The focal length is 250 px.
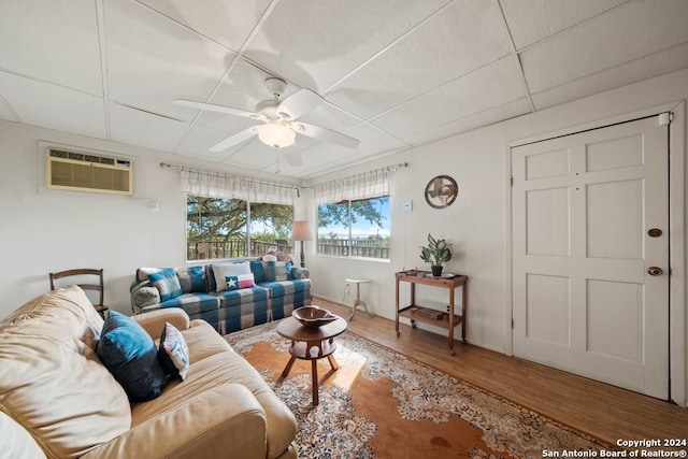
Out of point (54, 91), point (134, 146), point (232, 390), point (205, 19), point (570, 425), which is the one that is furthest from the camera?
point (134, 146)

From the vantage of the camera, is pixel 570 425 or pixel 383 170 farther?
pixel 383 170

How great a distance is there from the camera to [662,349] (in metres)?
1.82

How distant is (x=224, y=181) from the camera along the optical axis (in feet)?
12.9

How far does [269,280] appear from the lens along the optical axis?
3.91m

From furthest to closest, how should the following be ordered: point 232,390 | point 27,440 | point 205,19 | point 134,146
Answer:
point 134,146
point 205,19
point 232,390
point 27,440

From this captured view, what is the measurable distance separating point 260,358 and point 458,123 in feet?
10.1

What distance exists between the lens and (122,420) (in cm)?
100

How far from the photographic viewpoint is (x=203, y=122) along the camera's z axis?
2535 mm

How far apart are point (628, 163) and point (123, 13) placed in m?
3.48

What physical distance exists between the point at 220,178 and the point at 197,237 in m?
0.96

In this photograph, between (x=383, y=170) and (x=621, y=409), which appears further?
(x=383, y=170)

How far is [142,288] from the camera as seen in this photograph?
266 cm

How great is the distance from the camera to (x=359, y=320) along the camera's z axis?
3471 mm

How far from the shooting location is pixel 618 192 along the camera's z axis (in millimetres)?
1990

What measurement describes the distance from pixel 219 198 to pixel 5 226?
2101 mm

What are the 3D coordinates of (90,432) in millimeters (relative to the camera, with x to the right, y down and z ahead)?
(-867, 696, 856)

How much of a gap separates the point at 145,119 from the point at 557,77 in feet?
11.8

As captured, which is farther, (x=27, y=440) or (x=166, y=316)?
(x=166, y=316)

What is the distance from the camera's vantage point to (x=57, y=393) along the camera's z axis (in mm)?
847

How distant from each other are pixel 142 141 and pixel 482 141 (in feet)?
13.0

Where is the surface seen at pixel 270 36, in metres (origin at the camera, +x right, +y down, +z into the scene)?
(-0.42, -1.11, 1.43)

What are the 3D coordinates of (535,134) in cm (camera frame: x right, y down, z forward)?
(180, -89, 235)
